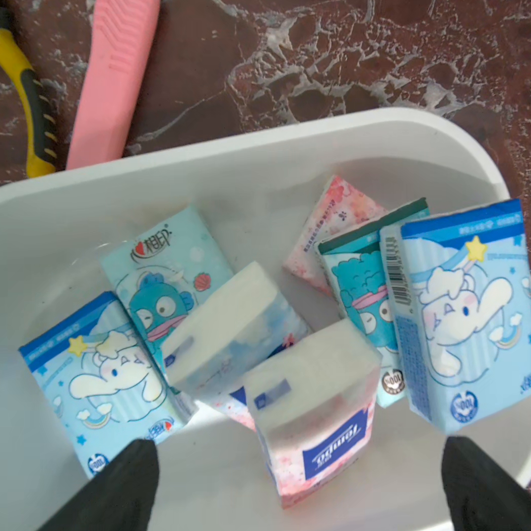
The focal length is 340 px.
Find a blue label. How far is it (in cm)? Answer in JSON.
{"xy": [328, 452], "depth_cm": 14.4}
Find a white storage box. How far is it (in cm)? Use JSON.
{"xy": [7, 274], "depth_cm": 15.5}
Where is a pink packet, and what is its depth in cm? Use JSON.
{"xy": [345, 208], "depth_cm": 17.3}
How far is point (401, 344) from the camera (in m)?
0.14
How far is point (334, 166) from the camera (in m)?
0.17
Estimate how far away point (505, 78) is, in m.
0.22
